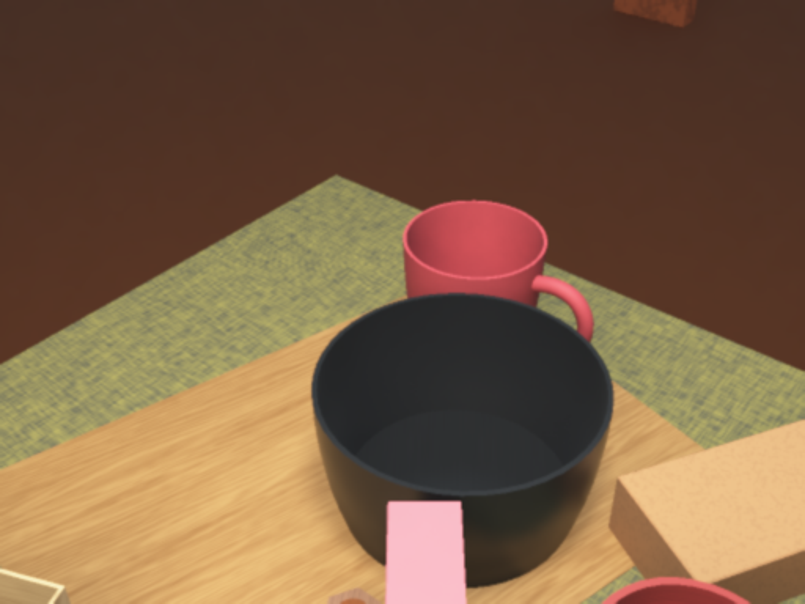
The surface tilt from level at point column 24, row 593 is 90 degrees.
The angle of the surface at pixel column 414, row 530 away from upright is 90 degrees.
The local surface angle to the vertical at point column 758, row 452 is 90 degrees.
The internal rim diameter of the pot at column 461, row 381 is 14 centimeters.
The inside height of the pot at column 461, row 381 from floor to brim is 8 centimeters.
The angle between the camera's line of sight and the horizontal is 37 degrees.
